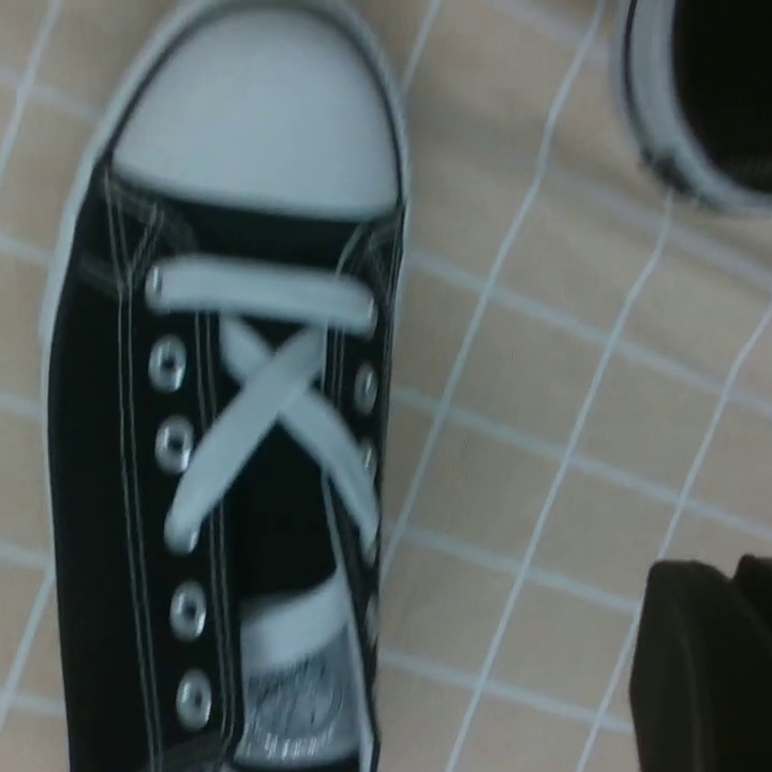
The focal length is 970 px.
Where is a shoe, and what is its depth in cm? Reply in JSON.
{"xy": [221, 303], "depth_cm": 22.3}
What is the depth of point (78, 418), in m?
0.237
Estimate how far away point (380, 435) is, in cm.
24.3
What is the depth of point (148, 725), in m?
0.221
